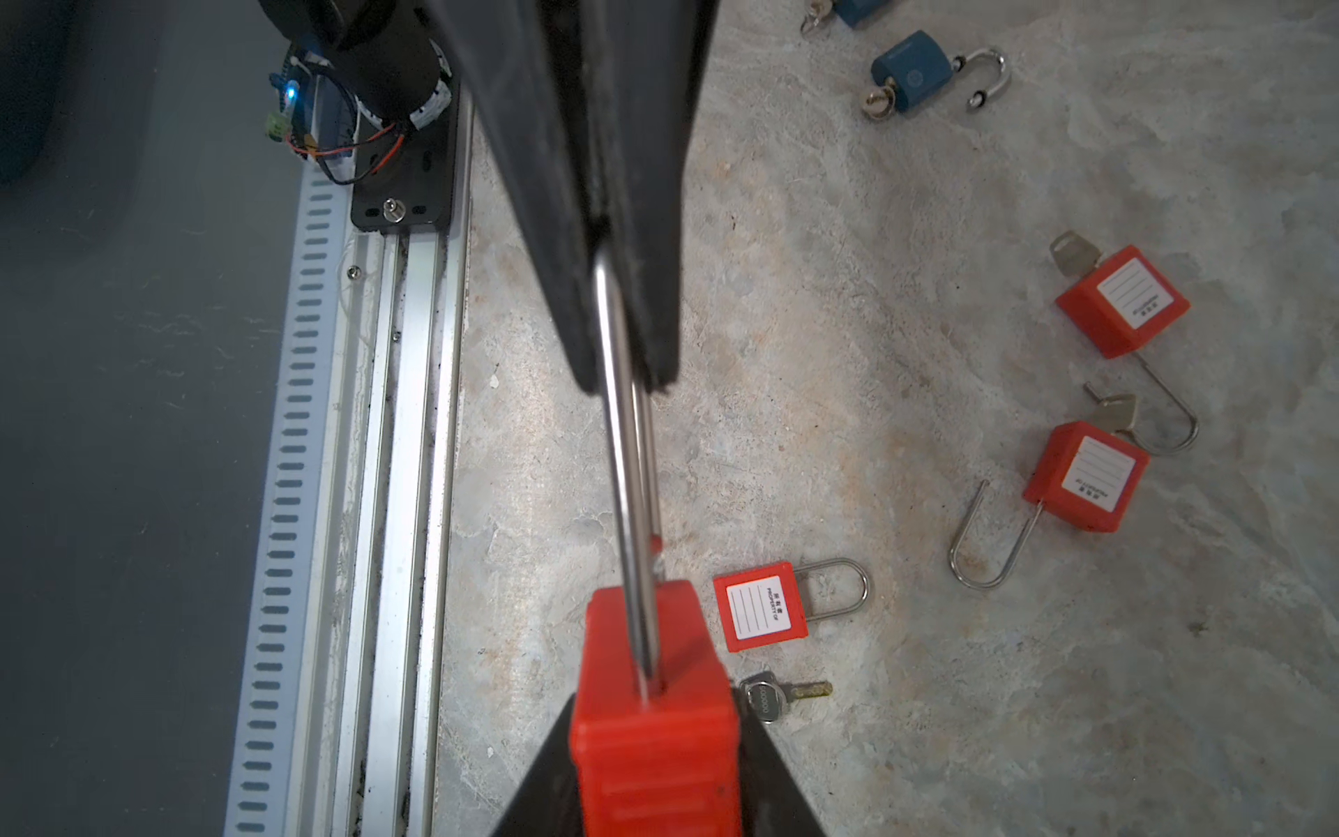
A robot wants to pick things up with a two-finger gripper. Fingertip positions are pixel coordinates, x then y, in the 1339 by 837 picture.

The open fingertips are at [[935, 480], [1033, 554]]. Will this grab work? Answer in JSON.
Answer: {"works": false, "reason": "slips"}

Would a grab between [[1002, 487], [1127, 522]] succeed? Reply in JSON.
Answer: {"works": true}

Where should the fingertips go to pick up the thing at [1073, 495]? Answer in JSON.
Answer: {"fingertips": [[1009, 469], [1111, 545]]}

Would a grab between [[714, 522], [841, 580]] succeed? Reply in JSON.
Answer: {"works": false, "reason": "slips"}

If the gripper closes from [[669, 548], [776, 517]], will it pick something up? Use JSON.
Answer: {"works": false, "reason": "misses"}

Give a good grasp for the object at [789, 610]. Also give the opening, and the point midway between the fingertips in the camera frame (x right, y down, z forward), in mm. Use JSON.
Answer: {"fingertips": [[701, 616], [812, 589]], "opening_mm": 67, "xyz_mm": [65, 84, 277]}

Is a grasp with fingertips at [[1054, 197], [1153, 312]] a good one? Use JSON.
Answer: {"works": false, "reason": "finger_hits_object"}

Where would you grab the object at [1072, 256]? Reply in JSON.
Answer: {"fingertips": [[1089, 374], [1115, 241]]}

